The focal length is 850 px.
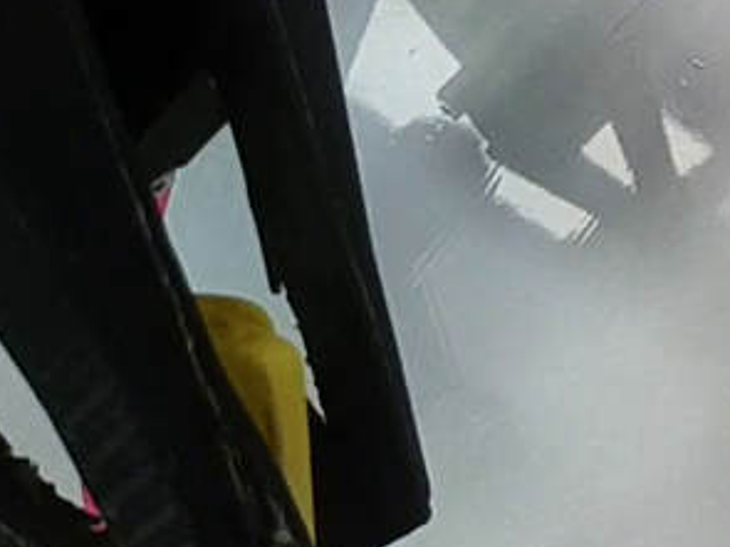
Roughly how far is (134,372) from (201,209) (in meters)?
0.21

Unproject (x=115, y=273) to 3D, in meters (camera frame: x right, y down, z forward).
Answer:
(-0.019, 0.000, 0.064)

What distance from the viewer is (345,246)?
10.1 centimetres

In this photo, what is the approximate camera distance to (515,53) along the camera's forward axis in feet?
0.71

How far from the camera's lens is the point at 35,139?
0.198ft

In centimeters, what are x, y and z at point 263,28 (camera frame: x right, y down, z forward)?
(-1.2, -3.0, 10.1)

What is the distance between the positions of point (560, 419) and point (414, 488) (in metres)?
0.14

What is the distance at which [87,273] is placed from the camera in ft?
0.20

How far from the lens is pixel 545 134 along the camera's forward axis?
0.716ft

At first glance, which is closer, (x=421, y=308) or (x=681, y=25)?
(x=681, y=25)

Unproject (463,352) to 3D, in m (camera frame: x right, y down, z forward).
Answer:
(0.028, 0.022, 0.240)

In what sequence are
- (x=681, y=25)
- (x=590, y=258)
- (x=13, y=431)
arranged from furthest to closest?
(x=13, y=431) > (x=590, y=258) > (x=681, y=25)

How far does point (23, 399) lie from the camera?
15.46 inches

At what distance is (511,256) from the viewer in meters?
0.23

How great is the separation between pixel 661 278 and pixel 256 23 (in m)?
0.14

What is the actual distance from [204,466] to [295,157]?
0.04 m

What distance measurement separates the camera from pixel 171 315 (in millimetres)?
68

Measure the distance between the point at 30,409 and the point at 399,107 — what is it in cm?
25.7

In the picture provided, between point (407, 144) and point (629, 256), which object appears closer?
point (629, 256)

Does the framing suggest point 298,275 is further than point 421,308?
No

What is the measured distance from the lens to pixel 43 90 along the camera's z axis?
0.06 meters

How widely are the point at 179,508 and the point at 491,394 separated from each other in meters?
0.18

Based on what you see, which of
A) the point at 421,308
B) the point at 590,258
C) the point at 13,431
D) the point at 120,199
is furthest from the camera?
the point at 13,431
